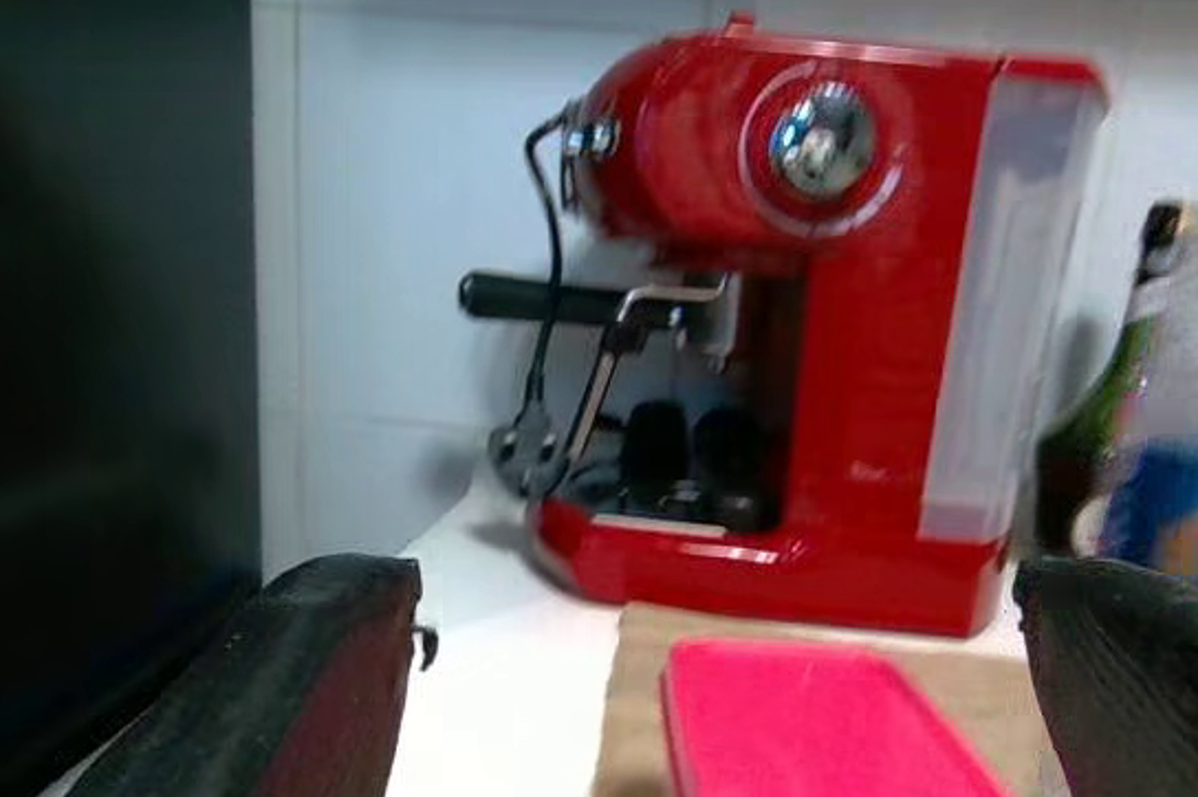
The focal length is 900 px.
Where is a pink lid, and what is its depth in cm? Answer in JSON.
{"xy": [822, 778], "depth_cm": 16.3}
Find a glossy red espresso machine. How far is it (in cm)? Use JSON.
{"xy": [862, 205], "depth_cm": 41.1}
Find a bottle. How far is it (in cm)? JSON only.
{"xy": [1073, 450], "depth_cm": 54.7}
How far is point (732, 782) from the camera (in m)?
0.159
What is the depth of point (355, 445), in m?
0.670
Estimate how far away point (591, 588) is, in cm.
44.7
